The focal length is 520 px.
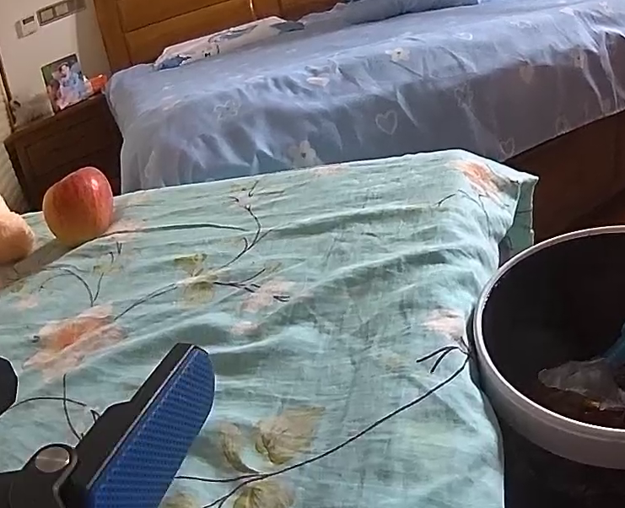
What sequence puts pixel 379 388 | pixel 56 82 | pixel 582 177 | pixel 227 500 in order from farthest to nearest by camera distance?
pixel 56 82 → pixel 582 177 → pixel 379 388 → pixel 227 500

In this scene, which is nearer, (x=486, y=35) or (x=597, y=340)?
(x=597, y=340)

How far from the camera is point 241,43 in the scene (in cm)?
218.5

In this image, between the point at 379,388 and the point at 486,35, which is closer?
the point at 379,388

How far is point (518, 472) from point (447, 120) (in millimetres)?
671

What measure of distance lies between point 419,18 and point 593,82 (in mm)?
783

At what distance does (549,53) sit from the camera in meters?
0.868

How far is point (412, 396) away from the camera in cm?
24.6

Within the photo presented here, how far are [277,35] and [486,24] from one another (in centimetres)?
146.3

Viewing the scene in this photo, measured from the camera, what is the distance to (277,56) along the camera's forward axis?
1.437 meters

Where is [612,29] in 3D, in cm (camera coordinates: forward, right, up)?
(94.6, 66.0, 50.5)

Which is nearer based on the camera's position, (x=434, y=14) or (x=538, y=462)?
(x=538, y=462)

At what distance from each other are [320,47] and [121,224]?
0.975 m

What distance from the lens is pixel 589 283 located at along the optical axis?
35.9 cm

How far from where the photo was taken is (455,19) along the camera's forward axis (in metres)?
1.302

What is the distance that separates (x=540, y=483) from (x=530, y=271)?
0.165m

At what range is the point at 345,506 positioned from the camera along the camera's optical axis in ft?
0.663

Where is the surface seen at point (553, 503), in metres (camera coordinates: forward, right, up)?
(0.229, 0.117, -0.135)

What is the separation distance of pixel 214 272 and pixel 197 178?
0.308 metres

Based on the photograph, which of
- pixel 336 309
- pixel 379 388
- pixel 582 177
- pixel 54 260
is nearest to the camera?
pixel 379 388

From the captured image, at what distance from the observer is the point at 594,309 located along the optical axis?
0.366 meters

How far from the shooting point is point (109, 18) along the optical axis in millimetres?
2307

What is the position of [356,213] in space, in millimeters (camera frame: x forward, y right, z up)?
(440, 37, 34)
